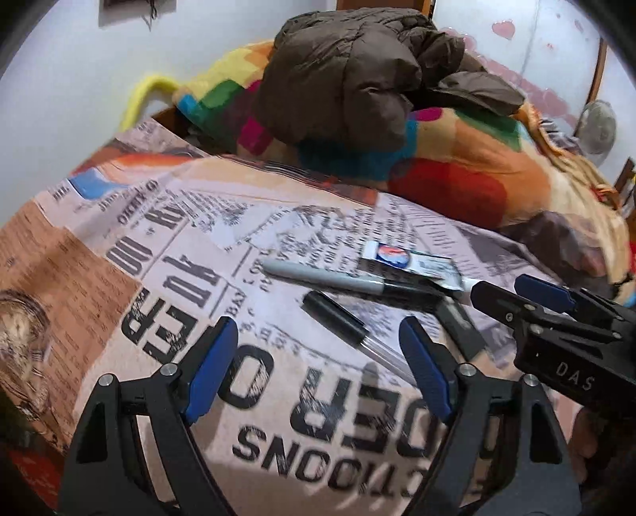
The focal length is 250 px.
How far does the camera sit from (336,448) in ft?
0.343

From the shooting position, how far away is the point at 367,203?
23.2 cm

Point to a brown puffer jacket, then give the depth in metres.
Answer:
(350, 68), 0.177 metres

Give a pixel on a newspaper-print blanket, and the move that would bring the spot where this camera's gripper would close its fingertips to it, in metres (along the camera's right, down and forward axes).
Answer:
[167,278], offset (-0.118, -0.017, 0.033)

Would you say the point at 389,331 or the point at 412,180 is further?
the point at 412,180

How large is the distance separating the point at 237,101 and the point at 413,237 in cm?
43.2

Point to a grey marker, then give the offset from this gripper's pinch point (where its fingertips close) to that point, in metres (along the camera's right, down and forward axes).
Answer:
(342, 280), offset (0.016, -0.018, 0.034)

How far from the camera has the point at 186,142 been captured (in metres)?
0.421

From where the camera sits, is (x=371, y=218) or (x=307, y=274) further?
(x=371, y=218)

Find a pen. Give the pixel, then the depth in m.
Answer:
(346,324), 0.150 m

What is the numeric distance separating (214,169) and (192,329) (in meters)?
0.197

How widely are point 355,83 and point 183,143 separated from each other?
1.325 ft

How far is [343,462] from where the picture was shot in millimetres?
99

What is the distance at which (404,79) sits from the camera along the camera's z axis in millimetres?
190

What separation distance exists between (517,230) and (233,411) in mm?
382

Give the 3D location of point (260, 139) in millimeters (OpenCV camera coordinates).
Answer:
(-101, -201, 380)

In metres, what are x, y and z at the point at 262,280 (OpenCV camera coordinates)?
(-0.040, 0.017, 0.169)

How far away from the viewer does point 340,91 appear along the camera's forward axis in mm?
193

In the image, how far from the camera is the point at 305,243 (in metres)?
0.193

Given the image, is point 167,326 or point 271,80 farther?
point 271,80

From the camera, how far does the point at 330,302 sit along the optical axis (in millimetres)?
157
